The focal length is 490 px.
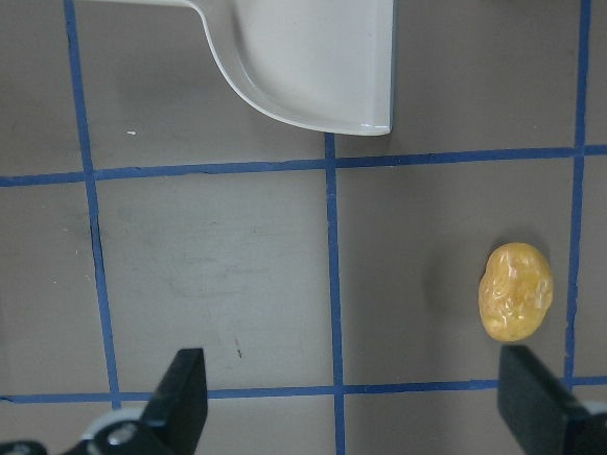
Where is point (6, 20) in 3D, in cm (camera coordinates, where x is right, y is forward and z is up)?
(-28.2, 47.0, 19.7)

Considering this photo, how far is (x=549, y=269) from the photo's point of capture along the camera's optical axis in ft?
1.471

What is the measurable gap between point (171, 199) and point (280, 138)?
124mm

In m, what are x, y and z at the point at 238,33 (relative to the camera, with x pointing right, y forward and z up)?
(-0.061, 0.460, 0.181)

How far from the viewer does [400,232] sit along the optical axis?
18.99 inches

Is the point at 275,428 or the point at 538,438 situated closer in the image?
the point at 538,438

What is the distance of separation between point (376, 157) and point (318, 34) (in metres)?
0.126

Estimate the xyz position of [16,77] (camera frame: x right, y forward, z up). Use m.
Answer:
(-0.277, 0.478, 0.145)

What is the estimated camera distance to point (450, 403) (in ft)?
1.668

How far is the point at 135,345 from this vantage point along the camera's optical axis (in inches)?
20.27

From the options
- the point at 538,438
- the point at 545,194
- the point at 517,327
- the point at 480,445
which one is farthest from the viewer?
the point at 480,445

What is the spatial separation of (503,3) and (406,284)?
279 mm

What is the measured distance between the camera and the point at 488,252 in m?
0.482

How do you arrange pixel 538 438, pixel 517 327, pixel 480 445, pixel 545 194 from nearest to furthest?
1. pixel 538 438
2. pixel 517 327
3. pixel 545 194
4. pixel 480 445

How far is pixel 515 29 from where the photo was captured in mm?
446

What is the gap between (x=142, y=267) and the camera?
501 mm

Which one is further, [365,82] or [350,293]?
[350,293]

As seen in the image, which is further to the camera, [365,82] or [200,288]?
[200,288]

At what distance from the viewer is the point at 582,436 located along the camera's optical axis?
94 millimetres

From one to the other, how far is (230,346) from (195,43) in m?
0.303

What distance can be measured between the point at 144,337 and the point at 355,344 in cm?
22.0

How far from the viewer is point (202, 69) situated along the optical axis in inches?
18.44

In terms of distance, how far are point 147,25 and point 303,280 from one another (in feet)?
0.939
